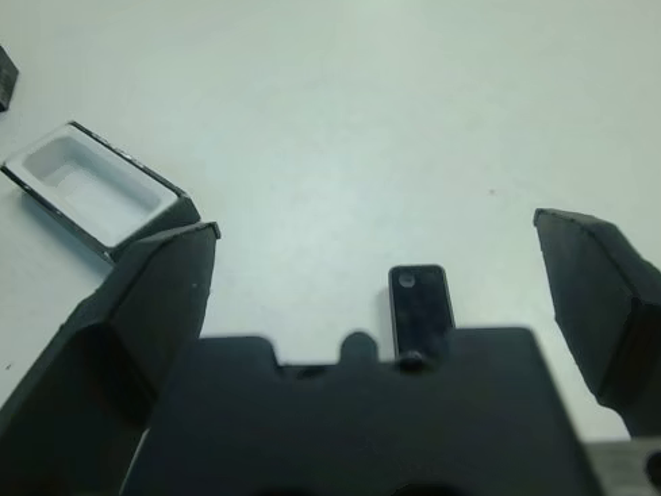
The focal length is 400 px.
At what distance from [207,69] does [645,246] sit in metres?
0.32

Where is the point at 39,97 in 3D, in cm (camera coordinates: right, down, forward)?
(-21.0, -10.9, 30.8)

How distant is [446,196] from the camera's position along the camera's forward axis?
232mm

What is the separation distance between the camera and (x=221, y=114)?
0.29 metres

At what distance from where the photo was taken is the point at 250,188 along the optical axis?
24.4cm

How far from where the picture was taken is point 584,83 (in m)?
0.28

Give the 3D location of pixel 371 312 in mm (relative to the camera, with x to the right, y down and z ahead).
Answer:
(20, 32, 194)

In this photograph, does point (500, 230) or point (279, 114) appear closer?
point (500, 230)

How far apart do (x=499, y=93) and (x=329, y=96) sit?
126mm

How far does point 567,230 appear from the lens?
3.70 inches

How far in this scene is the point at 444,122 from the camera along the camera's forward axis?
0.882 feet

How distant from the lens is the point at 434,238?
216 mm

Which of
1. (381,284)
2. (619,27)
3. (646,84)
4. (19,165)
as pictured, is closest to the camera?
(381,284)

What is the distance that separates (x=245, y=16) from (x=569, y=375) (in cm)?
37.2

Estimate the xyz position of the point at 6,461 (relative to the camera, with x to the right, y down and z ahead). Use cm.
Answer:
(-4.6, 3.1, 6.1)

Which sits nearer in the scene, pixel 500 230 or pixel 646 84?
pixel 500 230

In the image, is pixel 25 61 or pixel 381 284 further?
pixel 25 61

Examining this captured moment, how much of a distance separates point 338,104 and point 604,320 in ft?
0.80

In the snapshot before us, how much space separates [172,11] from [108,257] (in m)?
0.28

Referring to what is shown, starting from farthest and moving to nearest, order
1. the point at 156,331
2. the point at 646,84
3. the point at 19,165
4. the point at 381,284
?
the point at 646,84 > the point at 19,165 > the point at 381,284 > the point at 156,331

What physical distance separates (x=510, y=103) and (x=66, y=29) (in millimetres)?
378

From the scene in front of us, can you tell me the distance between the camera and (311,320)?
19.4cm

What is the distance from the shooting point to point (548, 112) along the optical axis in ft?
0.88
